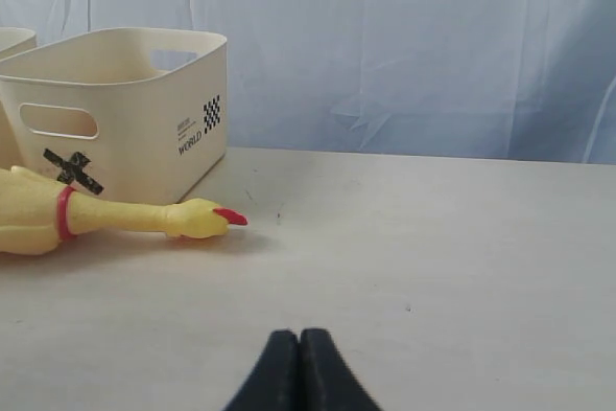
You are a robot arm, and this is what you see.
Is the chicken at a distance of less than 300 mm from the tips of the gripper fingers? No.
